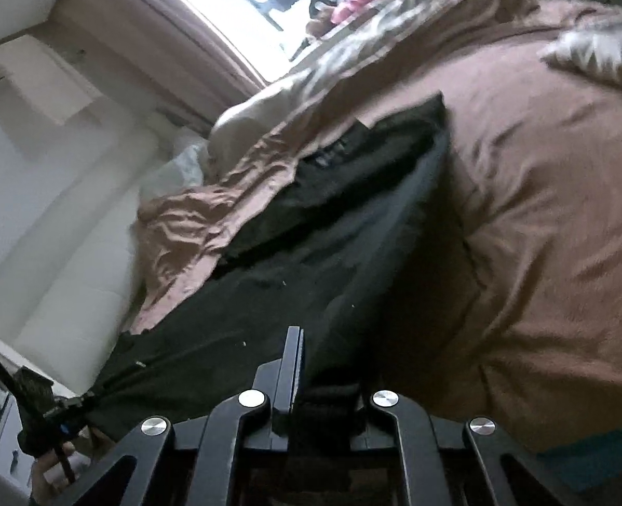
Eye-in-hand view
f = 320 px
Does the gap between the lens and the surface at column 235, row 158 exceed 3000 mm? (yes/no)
no
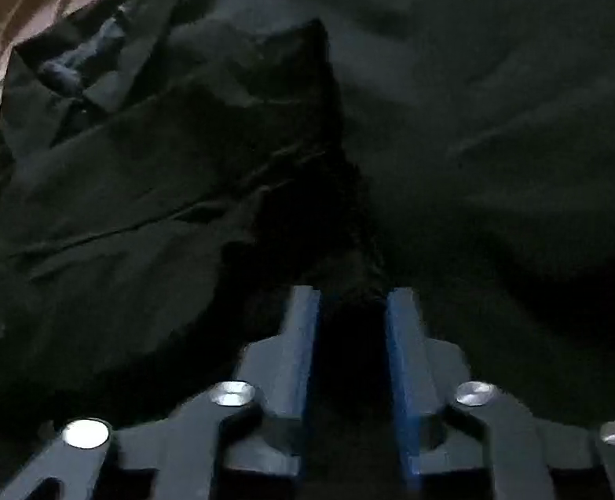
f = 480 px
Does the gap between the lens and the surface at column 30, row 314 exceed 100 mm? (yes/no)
yes
